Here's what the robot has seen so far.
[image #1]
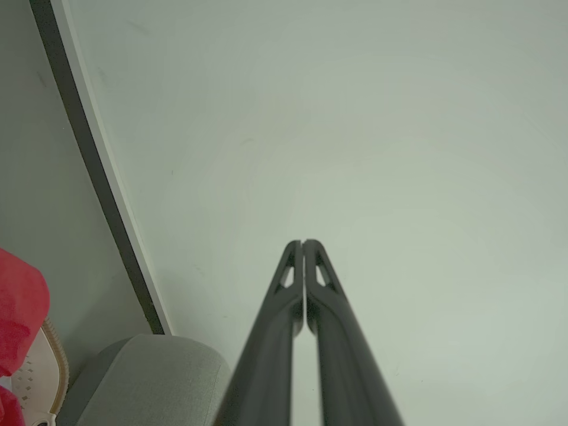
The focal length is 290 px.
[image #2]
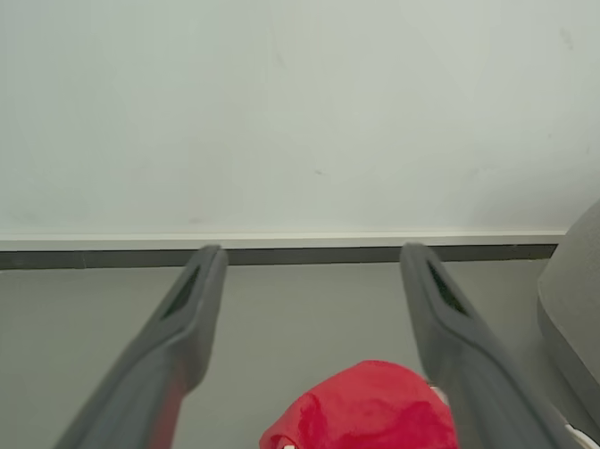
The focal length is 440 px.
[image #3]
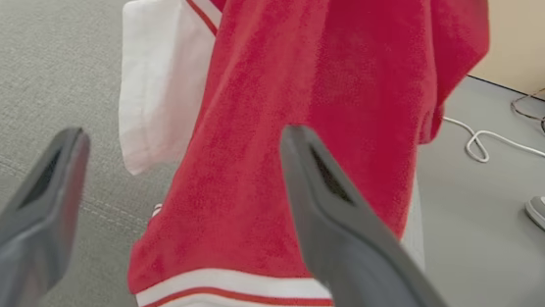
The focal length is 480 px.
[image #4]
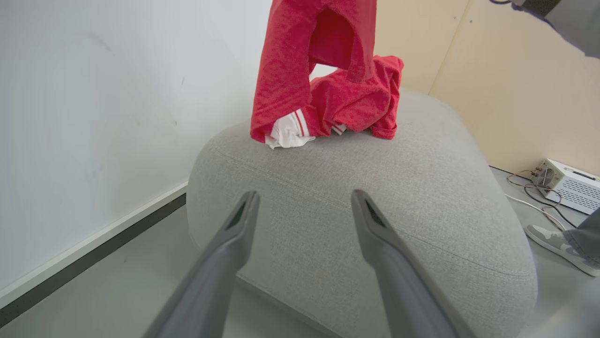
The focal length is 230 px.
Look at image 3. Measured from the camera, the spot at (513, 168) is one thousand three hundred millimetres away.
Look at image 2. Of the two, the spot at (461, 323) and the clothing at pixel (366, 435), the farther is the clothing at pixel (366, 435).
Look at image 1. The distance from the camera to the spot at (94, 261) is seven hundred fourteen millimetres.
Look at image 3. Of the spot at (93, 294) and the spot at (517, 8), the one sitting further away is the spot at (517, 8).
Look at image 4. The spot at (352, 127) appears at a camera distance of three hundred seventy-one millimetres.
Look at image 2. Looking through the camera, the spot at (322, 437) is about four hundred sixteen millimetres away.
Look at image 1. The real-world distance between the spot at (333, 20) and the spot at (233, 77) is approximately two hundred eight millimetres.
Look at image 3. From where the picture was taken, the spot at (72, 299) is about three hundred forty-five millimetres away.
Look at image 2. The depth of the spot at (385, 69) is six hundred thirty-four millimetres.
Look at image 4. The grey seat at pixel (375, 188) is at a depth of three hundred twenty-two millimetres.
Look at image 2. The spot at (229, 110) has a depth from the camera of six hundred thirty-seven millimetres.
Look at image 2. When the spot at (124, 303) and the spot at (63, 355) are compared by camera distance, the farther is the spot at (124, 303).
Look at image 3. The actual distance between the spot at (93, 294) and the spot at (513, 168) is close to one thousand one hundred ninety-three millimetres.
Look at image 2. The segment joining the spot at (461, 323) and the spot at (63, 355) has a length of six hundred seventy-six millimetres.
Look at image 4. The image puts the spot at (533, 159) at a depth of one thousand two hundred eighty millimetres.
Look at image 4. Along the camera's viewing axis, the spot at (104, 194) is four hundred sixty-seven millimetres out.
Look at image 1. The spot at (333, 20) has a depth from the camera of five hundred seven millimetres.
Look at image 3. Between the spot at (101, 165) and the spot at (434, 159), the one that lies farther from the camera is the spot at (434, 159).
